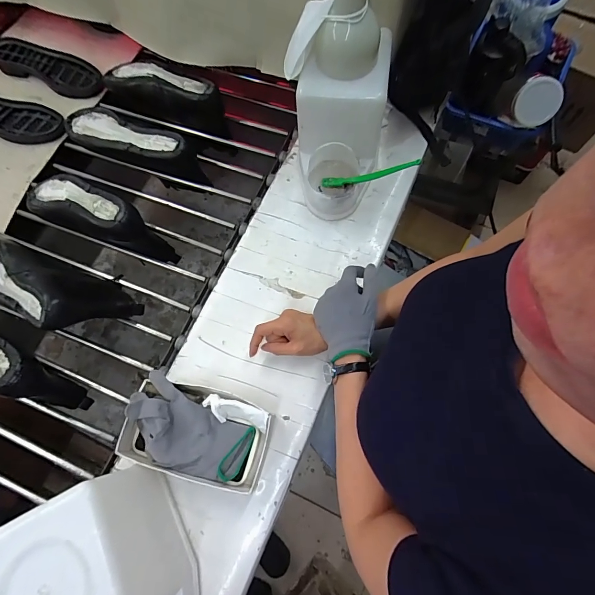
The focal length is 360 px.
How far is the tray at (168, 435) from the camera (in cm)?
48.4
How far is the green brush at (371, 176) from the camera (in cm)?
55.1
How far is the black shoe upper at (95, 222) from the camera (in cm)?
63.7
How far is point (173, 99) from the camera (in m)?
0.683
